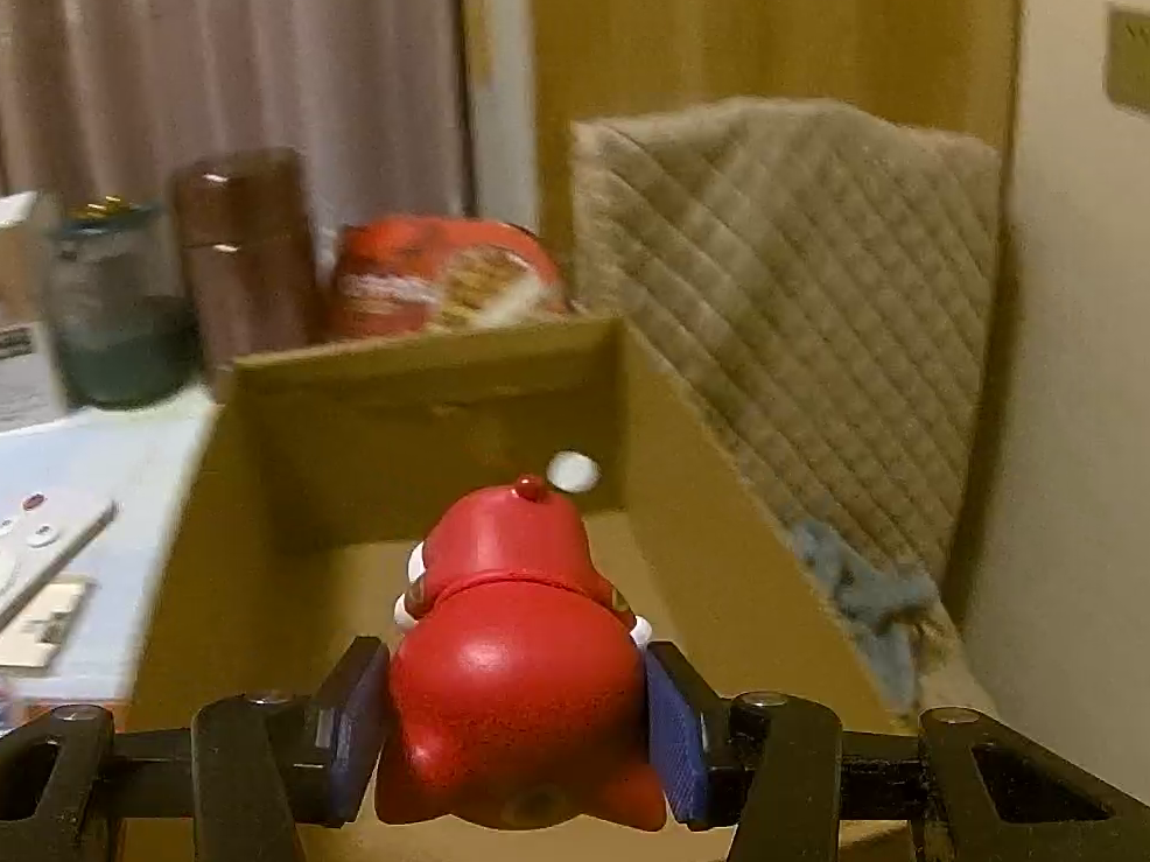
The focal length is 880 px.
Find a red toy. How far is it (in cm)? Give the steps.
Pixel: (513, 678)
Endpoints: (397, 652), (638, 652)
Size in pixels = 638 - 397 = 241 px
True size ≈ 3.6 cm
Distance from the camera = focal length · true size / size in pixels = 880 · 3.6 / 241 = 13.1 cm
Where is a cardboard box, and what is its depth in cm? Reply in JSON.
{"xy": [331, 462], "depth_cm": 47.9}
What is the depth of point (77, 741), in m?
0.080
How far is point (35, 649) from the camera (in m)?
0.436
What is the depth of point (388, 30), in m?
1.418
